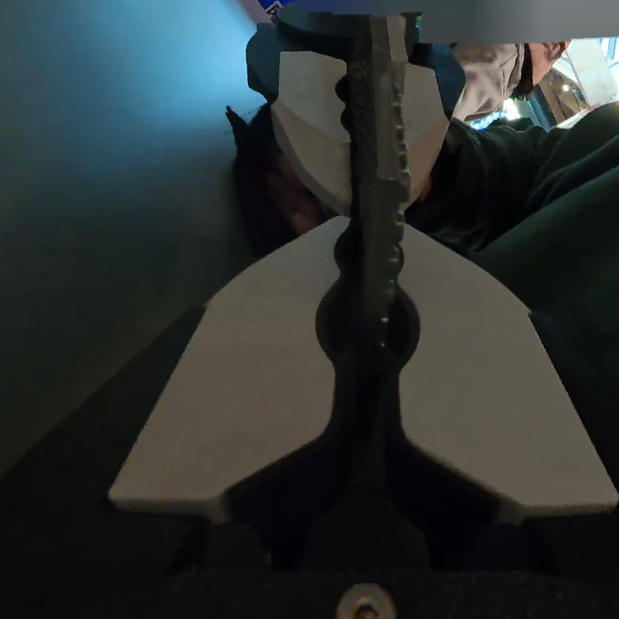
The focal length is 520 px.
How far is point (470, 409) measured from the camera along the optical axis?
7.5cm

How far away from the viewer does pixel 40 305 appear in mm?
179

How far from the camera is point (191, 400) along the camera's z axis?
81 mm

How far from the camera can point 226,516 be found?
0.067 metres

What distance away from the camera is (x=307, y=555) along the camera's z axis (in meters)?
0.186

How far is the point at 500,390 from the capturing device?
77 mm

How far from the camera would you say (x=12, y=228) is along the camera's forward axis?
0.183 meters
